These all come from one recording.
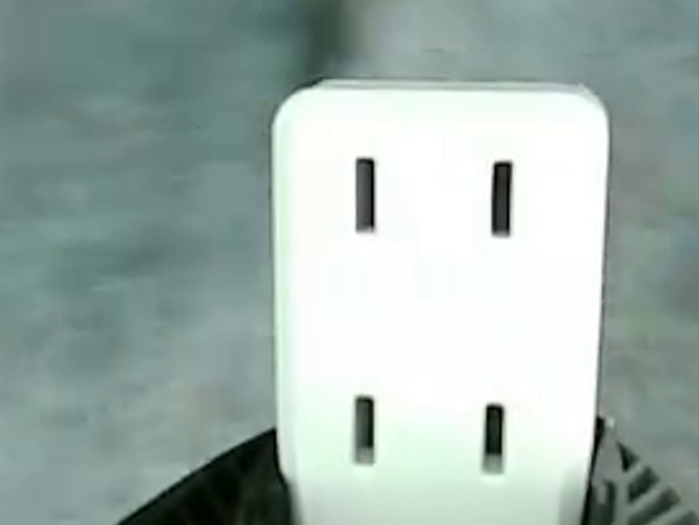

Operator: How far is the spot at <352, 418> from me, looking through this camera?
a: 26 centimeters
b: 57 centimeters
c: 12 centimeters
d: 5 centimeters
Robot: c
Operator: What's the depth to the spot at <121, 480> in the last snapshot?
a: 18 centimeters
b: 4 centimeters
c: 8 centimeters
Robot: a
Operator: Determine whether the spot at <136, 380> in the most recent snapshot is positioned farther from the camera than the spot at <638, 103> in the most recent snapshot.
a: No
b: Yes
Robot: b
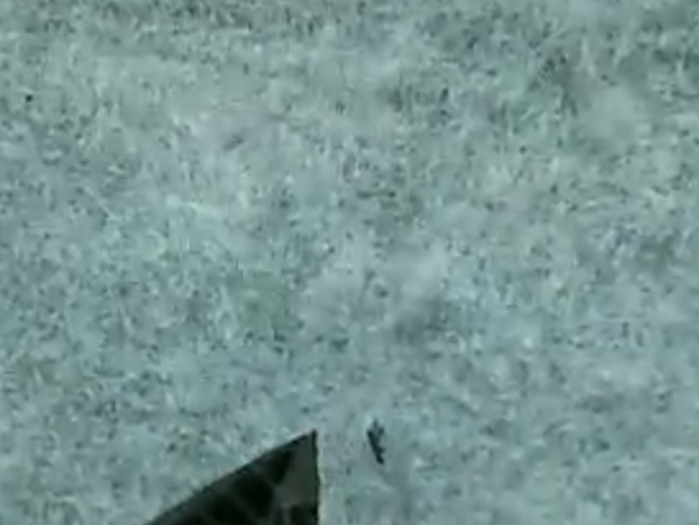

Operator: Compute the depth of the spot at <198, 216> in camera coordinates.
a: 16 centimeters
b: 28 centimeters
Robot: a
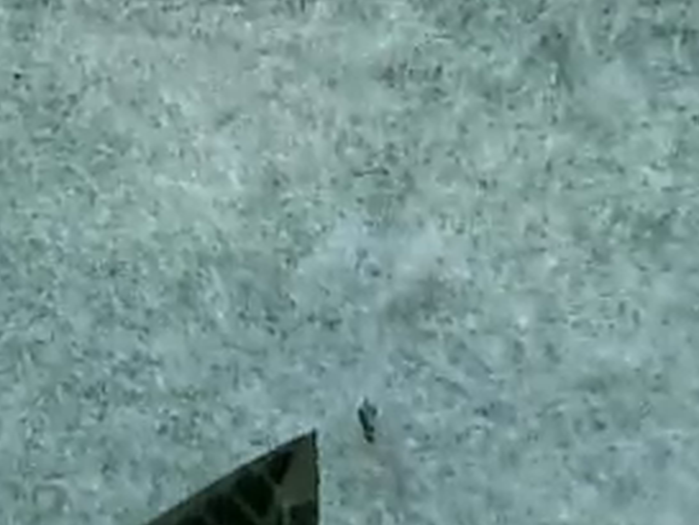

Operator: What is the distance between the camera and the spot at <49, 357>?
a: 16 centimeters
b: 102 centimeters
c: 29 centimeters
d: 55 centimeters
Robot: a
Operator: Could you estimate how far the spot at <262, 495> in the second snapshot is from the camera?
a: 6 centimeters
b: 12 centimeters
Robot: b
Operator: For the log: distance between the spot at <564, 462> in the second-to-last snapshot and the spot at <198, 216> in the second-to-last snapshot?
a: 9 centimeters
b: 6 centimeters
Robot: b
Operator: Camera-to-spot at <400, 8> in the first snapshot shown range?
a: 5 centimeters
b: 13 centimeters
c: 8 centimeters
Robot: b
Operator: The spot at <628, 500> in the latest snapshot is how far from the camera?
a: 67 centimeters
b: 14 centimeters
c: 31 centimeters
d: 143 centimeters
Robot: b
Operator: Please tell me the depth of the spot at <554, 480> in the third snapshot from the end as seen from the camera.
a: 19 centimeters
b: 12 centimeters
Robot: b
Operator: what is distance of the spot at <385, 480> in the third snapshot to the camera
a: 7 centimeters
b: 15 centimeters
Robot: b
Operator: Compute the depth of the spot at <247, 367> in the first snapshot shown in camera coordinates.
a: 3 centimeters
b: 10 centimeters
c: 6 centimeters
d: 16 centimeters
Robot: d
